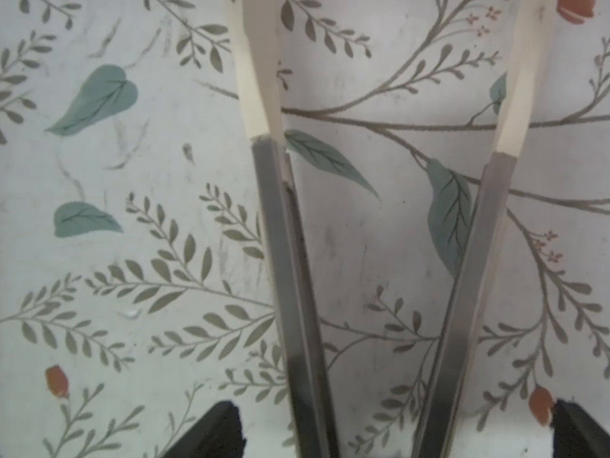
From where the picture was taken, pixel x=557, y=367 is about 11.1 cm away.
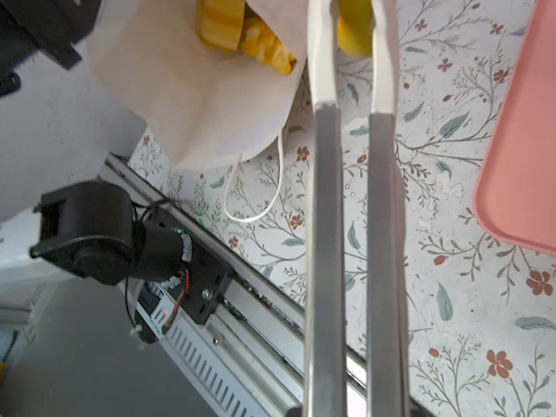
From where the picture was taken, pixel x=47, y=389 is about 62.9 cm away.
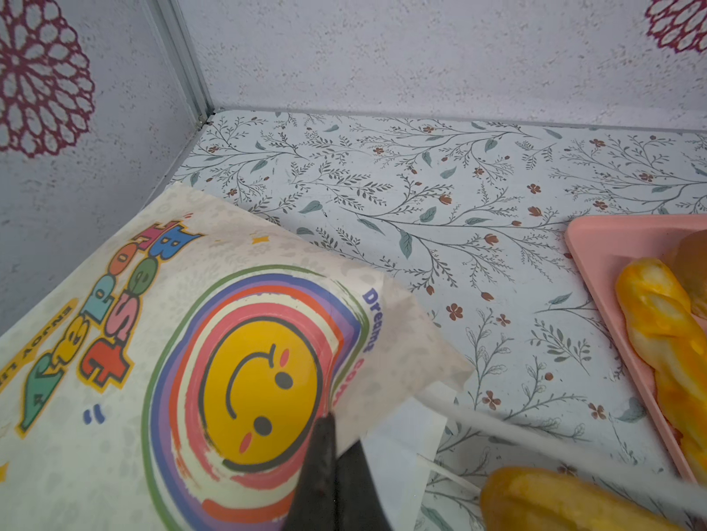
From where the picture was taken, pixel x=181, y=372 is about 12.7 cm away.
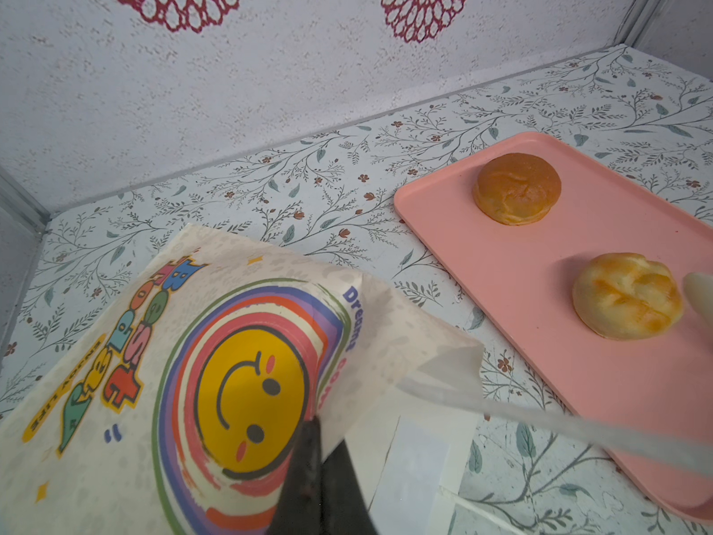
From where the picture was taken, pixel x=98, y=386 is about 14.6 cm away.
